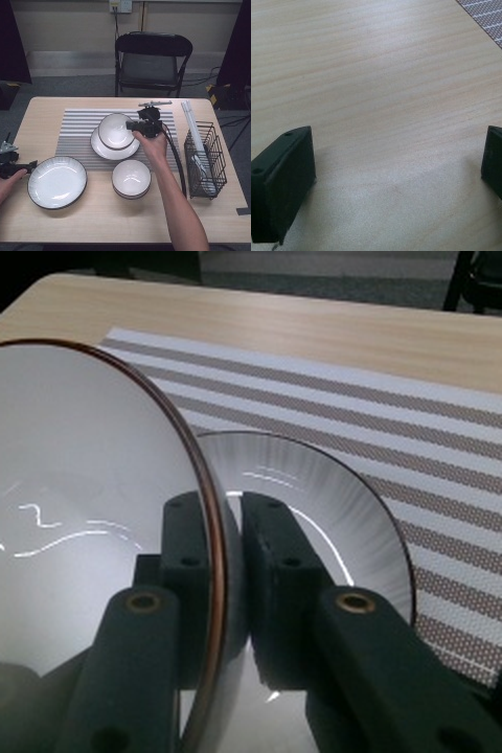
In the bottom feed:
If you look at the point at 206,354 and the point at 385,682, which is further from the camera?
the point at 206,354

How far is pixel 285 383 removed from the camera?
1.079 ft

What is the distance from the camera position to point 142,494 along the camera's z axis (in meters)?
0.160

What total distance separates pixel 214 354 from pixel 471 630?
0.840ft

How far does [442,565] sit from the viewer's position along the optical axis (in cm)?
24.0

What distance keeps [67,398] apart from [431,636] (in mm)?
189

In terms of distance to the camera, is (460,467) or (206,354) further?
(206,354)

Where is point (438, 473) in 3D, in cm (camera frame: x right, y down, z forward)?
(10.2, -1.6, 27.1)

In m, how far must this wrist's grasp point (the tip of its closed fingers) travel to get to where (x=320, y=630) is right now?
0.047

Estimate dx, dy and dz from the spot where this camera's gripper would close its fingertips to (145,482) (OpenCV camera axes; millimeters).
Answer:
(-29, -13, 45)

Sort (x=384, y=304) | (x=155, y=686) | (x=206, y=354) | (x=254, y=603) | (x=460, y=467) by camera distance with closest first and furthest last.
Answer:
1. (x=155, y=686)
2. (x=254, y=603)
3. (x=460, y=467)
4. (x=206, y=354)
5. (x=384, y=304)

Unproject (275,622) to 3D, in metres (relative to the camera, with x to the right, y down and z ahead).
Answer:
(0.004, 0.021, 0.080)

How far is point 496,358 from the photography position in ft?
1.029

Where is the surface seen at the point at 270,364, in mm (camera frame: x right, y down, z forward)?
(13, -102, 342)

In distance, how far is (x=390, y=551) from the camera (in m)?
0.217

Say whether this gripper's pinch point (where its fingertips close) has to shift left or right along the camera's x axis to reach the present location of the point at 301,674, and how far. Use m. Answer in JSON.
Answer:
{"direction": "right", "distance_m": 0.017}

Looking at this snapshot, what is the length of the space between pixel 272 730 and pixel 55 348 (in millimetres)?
176

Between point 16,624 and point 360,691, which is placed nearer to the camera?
point 360,691

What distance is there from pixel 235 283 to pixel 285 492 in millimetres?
1542

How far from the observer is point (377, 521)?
0.226 metres

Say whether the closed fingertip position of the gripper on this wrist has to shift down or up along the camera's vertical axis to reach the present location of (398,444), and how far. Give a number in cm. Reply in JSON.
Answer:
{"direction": "up", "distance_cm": 4.0}

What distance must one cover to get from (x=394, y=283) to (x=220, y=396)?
1.337 m

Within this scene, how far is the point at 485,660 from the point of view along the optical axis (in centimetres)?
21.4

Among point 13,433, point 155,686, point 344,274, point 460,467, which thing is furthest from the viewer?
point 344,274

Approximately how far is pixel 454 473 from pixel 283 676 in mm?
220

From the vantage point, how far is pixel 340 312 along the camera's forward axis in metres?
0.365

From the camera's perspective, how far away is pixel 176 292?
420mm
